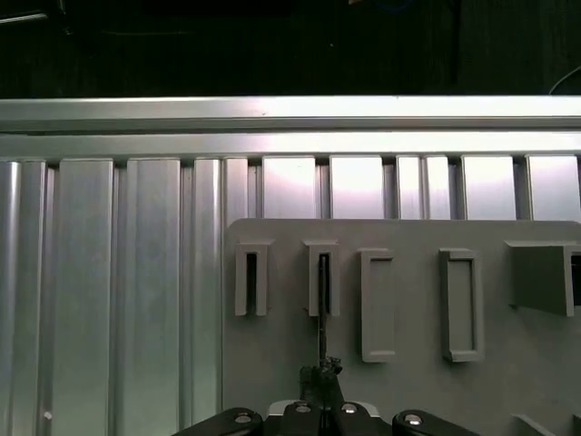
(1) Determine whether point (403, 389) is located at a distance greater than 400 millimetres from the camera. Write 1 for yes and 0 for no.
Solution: 0
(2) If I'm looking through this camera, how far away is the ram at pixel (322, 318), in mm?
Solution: 176 millimetres.
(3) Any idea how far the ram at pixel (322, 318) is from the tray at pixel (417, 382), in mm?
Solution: 72 millimetres.
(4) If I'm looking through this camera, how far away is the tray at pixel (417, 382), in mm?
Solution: 197 millimetres.
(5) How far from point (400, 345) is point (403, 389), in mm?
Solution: 24 millimetres.
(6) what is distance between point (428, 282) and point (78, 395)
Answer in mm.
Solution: 205 millimetres.
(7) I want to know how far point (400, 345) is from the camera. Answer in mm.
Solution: 198 millimetres.
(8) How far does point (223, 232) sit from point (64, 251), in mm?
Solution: 91 millimetres.
